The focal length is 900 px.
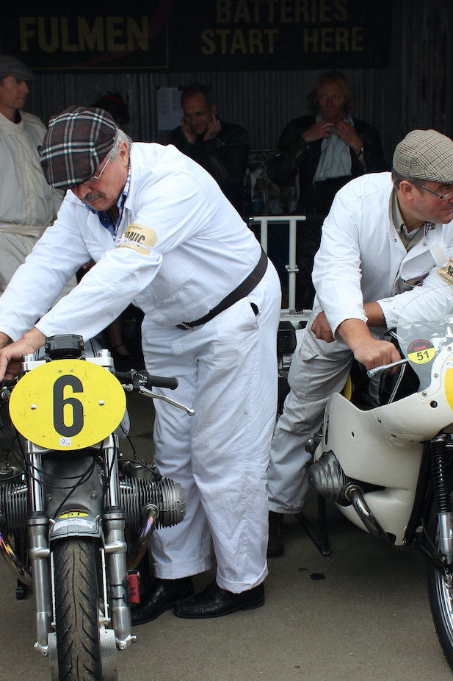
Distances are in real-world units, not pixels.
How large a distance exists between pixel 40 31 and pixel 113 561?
6919mm

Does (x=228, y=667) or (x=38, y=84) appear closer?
(x=228, y=667)

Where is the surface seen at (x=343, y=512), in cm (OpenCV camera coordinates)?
(46, 67, 348)

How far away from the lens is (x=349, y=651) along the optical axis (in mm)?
3157

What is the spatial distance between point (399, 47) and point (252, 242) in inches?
233

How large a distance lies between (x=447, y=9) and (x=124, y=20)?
2.99 meters

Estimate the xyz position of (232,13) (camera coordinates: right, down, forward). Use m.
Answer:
(0.06, -2.95, 8.49)

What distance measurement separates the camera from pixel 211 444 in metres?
3.38

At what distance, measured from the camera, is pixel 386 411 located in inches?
117

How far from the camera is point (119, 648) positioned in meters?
2.47

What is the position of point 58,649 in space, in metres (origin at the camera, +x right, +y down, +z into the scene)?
(-0.44, 0.81, 2.33)

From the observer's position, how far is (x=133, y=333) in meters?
5.77

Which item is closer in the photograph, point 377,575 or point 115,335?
point 377,575

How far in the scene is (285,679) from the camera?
118 inches

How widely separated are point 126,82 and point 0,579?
588 cm

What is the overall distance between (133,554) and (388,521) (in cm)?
98

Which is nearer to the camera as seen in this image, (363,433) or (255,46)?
(363,433)

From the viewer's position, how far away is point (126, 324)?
6.10 meters

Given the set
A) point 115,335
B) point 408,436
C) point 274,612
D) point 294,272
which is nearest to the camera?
point 408,436

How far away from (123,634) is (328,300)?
1.46 metres

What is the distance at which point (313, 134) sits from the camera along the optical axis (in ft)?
22.7

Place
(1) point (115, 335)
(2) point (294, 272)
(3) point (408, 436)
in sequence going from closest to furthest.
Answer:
(3) point (408, 436), (2) point (294, 272), (1) point (115, 335)

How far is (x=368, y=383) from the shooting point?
355 cm
